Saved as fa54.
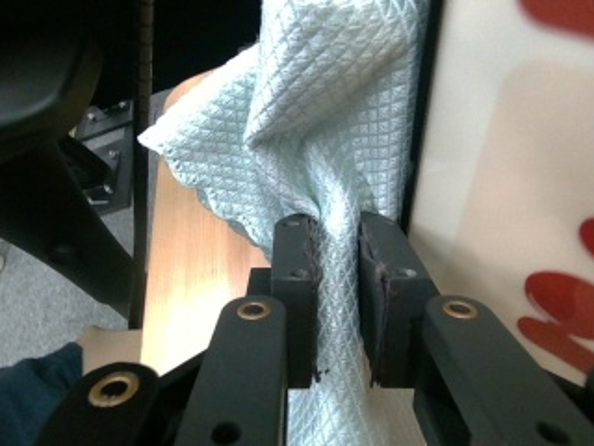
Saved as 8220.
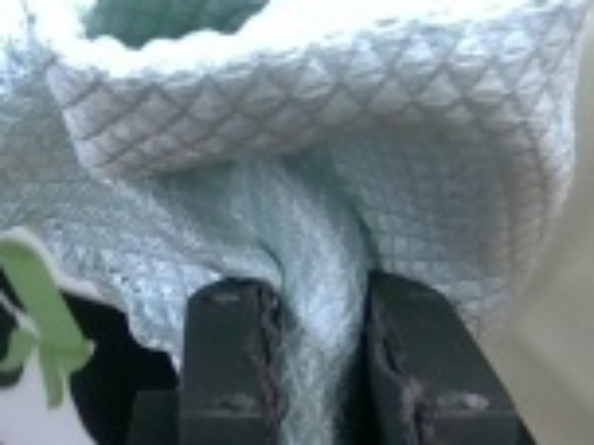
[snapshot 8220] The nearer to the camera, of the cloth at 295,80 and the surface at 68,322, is the cloth at 295,80.
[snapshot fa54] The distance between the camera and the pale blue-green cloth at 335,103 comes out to 0.089 metres.
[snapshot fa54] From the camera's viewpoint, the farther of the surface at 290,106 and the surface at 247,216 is the surface at 247,216.
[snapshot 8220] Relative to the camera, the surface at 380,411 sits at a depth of 0.084 metres.
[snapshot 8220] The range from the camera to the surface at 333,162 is 0.092 metres.
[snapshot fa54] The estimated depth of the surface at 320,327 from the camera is 0.089 metres.
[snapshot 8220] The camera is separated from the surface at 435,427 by 0.072 metres.
